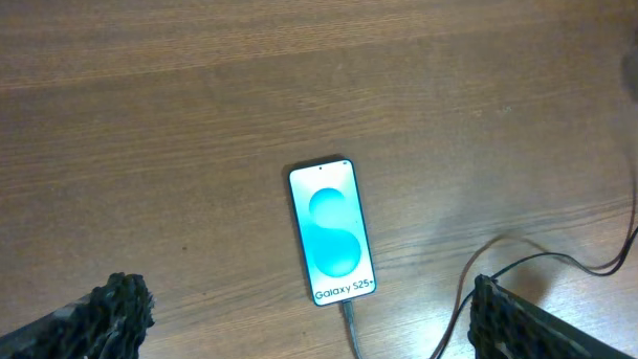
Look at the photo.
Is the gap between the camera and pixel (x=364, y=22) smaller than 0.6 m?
Yes
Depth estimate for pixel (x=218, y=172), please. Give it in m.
0.370 m
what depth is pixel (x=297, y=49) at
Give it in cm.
38.3 cm
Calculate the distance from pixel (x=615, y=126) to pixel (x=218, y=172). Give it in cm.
52.5 cm
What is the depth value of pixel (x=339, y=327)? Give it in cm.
39.6 cm
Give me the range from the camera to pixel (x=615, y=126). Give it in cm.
46.0 cm
